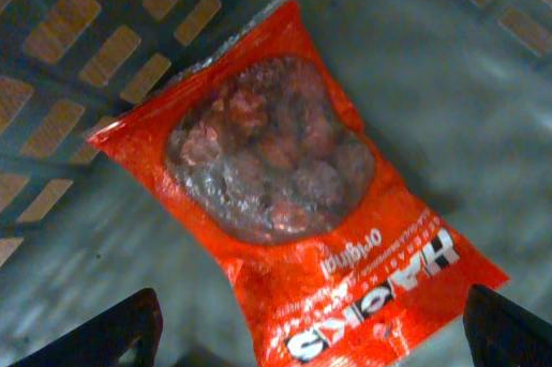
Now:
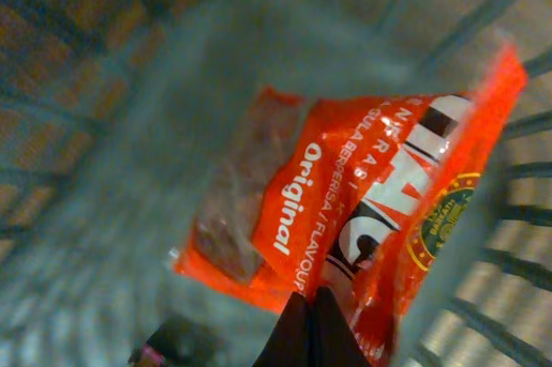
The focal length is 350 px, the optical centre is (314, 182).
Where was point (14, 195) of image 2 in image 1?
[18, 191]
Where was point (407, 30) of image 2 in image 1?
[541, 13]
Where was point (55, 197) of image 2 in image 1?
[71, 195]
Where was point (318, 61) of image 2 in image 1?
[405, 51]
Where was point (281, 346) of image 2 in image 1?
on the gripper
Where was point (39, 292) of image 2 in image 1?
[44, 305]
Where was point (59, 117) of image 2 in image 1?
[76, 98]
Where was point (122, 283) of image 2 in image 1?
hidden
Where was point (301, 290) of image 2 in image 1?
on the gripper
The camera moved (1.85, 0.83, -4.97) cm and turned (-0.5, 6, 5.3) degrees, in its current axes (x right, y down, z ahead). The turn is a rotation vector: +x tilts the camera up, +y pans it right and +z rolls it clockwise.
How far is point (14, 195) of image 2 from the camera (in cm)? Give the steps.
Same point in image 1: (18, 191)
Lens distortion: small
Corrected for the turn = (18, 191) rotated by (0.5, -6, -5.3) degrees = (-49, 221)
Shift in x = -49 - 14 = -63 px
Pixels from centre = -49 - 314 = -363 px
Depth = (focal length * move right - pixels from centre * move ahead) / shift = (350 * 1.85 - (-363) * (-4.97)) / (-63) = (647.5 - 1804.11) / (-63) = -1156.61 / (-63) = 18.4 cm
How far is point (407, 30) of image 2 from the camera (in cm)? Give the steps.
Same point in image 1: (541, 13)
Lens distortion: small
Corrected for the turn = (541, 13) rotated by (0.5, -6, -5.3) degrees = (478, 1)
Shift in x = 478 - 407 = 71 px
Pixels from centre = 478 - 314 = 164 px
Depth = (focal length * move right - pixels from centre * move ahead) / shift = (350 * 1.85 - 164 * (-4.97)) / 71 = (647.5 - (-815.08)) / 71 = 1462.58 / 71 = 20.6 cm
